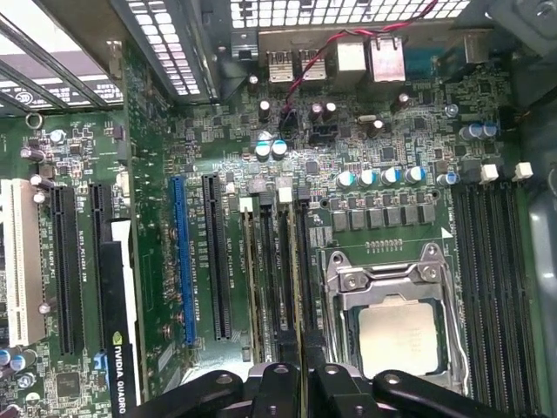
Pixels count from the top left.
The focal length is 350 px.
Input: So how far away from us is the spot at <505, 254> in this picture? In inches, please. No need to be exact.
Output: I'd estimate 8 inches.
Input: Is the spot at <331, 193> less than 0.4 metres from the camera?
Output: yes
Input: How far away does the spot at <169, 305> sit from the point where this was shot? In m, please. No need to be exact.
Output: It's roughly 0.15 metres from the lens.
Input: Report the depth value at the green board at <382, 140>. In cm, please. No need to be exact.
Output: It's roughly 20 centimetres from the lens.
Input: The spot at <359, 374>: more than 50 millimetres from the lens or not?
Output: yes
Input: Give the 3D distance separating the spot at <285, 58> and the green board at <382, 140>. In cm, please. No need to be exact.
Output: 7 centimetres
